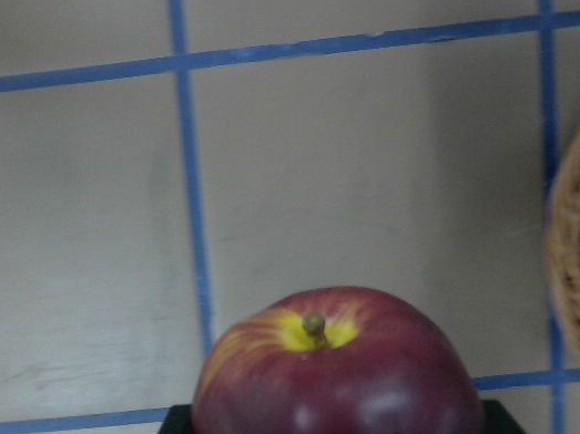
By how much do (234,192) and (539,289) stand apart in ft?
0.705

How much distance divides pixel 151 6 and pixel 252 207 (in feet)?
0.472

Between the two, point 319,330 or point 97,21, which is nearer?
point 319,330

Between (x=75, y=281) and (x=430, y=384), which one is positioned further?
(x=75, y=281)

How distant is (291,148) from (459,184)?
11.3cm

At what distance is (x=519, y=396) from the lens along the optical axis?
0.351m

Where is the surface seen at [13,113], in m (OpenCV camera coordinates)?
(-0.182, -0.068, 0.343)

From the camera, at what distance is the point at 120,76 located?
33.9cm

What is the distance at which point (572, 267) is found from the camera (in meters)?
0.276

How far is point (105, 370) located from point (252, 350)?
0.841 ft

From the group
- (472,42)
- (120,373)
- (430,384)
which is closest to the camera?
(430,384)

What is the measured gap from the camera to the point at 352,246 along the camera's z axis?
345mm

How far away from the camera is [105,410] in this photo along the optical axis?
358 mm

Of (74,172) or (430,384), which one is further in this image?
(74,172)

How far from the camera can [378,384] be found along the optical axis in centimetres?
12.1

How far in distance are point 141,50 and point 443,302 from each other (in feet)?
0.852

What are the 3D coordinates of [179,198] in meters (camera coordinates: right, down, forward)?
(-0.074, -0.012, 0.345)

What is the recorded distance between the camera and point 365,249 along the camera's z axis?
0.345m

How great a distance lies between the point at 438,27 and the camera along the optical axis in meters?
0.333

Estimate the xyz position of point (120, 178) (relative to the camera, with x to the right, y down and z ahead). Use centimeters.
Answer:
(-11.3, -2.5, 34.4)

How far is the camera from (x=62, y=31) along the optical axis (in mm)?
338

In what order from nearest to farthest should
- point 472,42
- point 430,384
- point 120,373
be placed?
1. point 430,384
2. point 472,42
3. point 120,373

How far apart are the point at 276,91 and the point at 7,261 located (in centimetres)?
21.6
